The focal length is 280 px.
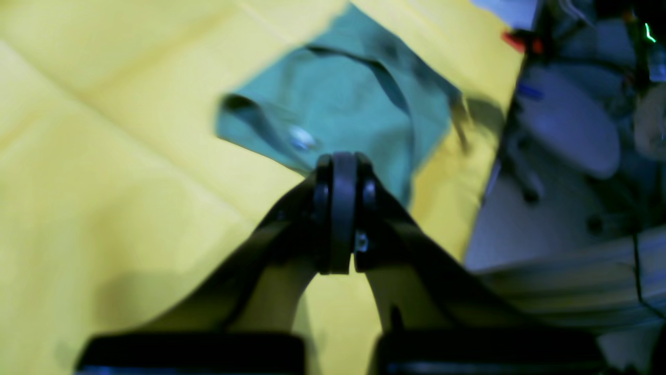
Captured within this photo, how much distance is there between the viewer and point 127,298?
0.628ft

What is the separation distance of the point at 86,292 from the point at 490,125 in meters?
0.497

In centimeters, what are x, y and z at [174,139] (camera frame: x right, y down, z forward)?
(-14.4, -4.5, 24.8)

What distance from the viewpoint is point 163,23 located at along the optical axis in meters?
0.295

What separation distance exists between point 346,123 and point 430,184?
125mm

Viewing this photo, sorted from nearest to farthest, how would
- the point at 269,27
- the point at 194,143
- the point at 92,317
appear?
the point at 92,317, the point at 194,143, the point at 269,27

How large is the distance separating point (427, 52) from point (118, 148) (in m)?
0.445

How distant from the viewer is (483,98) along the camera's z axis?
457mm

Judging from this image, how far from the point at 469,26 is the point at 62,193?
65.1 centimetres

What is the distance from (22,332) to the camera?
167 mm

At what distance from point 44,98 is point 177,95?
97mm

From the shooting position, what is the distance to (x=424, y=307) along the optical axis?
6.0 centimetres

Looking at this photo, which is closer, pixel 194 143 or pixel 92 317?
pixel 92 317

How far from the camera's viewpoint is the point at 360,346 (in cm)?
22.5

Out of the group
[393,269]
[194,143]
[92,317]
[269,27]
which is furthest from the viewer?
[269,27]

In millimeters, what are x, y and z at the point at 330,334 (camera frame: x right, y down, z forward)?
(-6, 113, 223)

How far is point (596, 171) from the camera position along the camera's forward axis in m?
1.109

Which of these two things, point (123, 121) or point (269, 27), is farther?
point (269, 27)

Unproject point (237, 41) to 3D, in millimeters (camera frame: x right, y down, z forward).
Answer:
(-116, -170, 323)

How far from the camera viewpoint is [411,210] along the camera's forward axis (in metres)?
0.301

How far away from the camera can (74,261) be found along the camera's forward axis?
0.190m

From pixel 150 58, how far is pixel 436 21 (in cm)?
47.0
